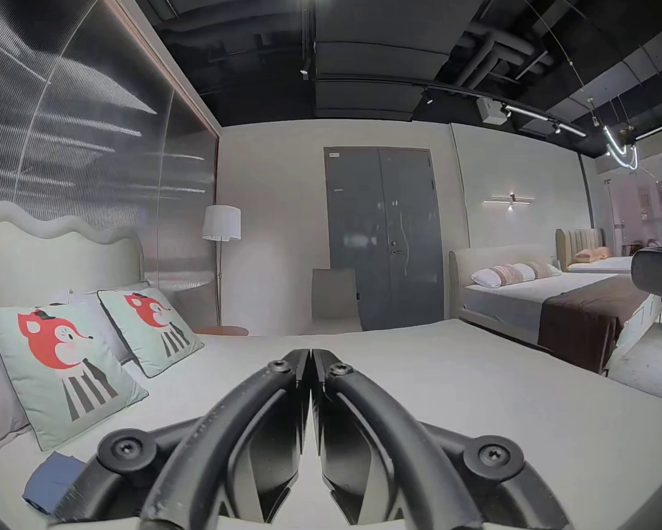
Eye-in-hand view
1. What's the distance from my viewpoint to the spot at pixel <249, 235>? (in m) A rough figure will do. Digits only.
2.82
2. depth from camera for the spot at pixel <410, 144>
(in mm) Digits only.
3002
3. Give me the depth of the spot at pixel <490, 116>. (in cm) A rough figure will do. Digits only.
292
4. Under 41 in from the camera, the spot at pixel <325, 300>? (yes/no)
No.
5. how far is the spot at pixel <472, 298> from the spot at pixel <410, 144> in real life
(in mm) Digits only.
2109
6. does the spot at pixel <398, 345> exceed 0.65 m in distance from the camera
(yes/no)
Yes.
